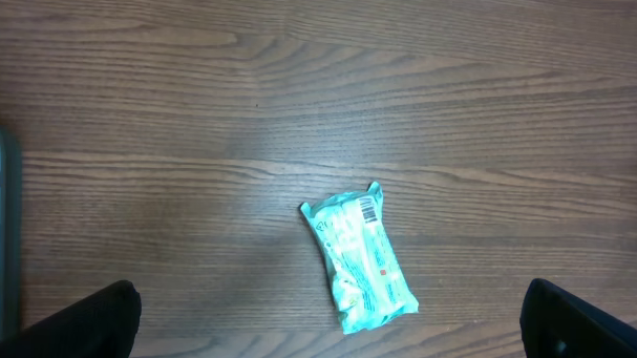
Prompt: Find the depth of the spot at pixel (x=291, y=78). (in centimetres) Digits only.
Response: 33.7

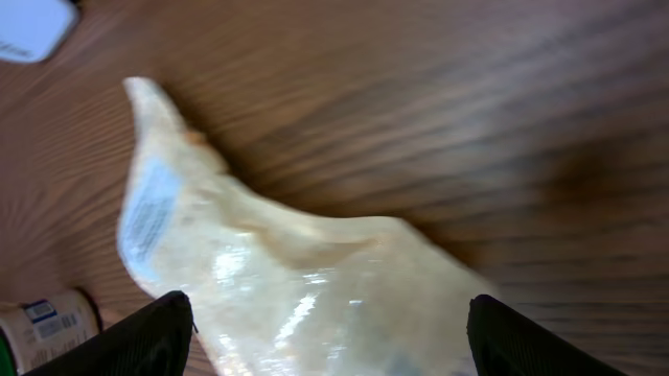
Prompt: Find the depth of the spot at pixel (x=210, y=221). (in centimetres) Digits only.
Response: 17.7

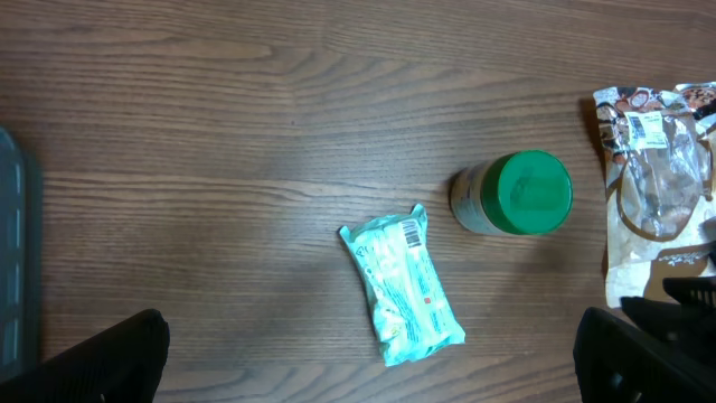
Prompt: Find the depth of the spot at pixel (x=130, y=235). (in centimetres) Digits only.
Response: 29.8

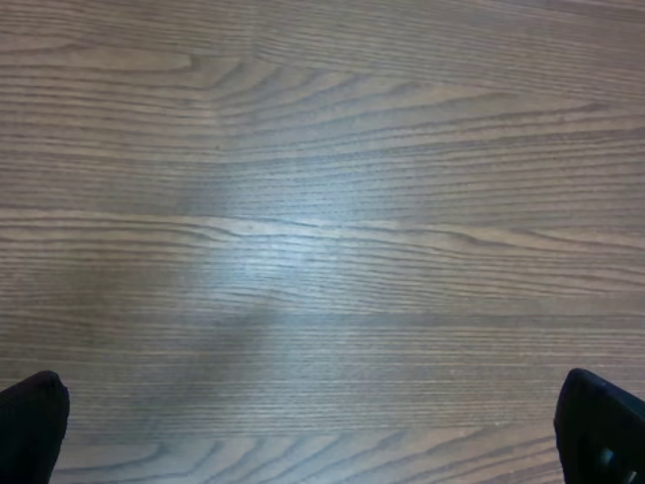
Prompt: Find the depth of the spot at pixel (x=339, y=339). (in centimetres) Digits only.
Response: 33.8

